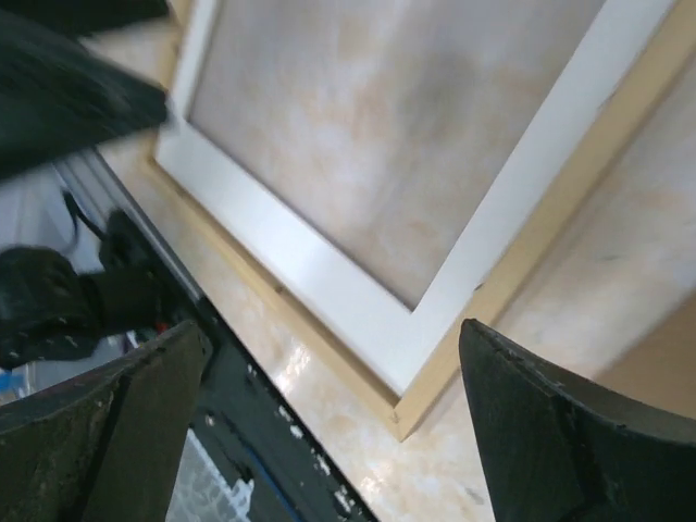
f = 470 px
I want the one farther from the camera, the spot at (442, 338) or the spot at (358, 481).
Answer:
The spot at (358, 481).
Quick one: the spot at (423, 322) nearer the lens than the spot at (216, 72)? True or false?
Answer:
True.
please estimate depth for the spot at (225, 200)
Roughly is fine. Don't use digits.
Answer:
Thirty-eight centimetres.
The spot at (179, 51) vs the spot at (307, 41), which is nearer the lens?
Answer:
The spot at (307, 41).
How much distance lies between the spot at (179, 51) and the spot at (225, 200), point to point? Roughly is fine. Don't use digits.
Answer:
Thirteen centimetres.
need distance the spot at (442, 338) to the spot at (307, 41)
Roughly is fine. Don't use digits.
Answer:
Twenty-one centimetres.
